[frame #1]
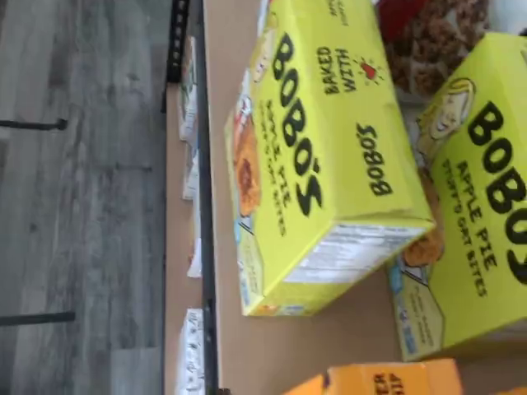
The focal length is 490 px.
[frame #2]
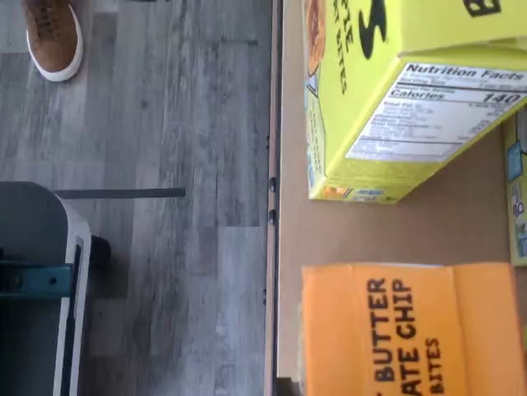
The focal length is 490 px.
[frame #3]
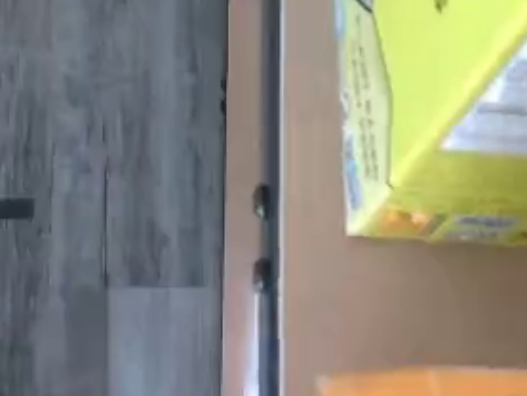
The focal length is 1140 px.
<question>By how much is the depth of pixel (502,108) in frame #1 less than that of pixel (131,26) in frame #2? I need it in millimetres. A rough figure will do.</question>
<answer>865</answer>
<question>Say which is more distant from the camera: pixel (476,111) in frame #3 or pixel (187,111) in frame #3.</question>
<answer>pixel (187,111) in frame #3</answer>
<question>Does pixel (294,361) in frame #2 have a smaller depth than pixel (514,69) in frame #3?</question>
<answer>no</answer>
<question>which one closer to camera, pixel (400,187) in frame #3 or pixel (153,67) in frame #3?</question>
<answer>pixel (400,187) in frame #3</answer>
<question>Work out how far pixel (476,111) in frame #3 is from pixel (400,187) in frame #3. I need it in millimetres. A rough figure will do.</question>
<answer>46</answer>
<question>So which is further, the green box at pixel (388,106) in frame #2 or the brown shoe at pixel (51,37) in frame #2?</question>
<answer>brown shoe</answer>
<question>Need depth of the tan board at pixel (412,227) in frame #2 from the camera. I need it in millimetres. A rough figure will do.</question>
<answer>271</answer>
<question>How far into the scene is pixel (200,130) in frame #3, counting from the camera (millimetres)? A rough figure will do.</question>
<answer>1050</answer>
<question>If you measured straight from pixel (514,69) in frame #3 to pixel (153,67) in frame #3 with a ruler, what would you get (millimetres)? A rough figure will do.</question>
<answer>904</answer>
